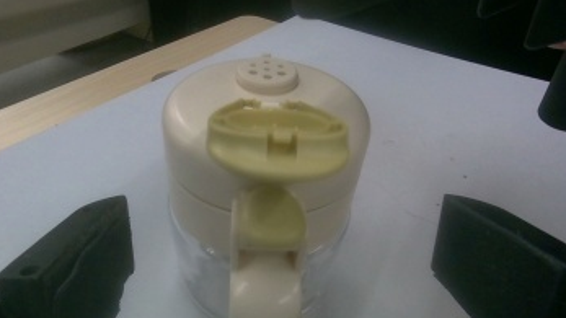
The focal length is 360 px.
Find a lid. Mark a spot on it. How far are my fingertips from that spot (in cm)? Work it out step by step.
Where the fingertips would meet: at (278, 212), depth ≈ 11.4 cm
Lid: at (266, 119), depth ≈ 9.1 cm
Ahead = object depth − fingertip depth = 9.1 − 11.4 = -2.3 cm
Right of the fingertips ≈ -0.5 cm
Down from the fingertips ≈ -2.5 cm
Total distance = √(ahead² + right² + down²) = √((-2.3)² + (-0.5)² + (-2.5)²) = 3.4 cm
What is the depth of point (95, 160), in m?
0.28
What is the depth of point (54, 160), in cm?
27.8
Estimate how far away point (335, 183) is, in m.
0.12
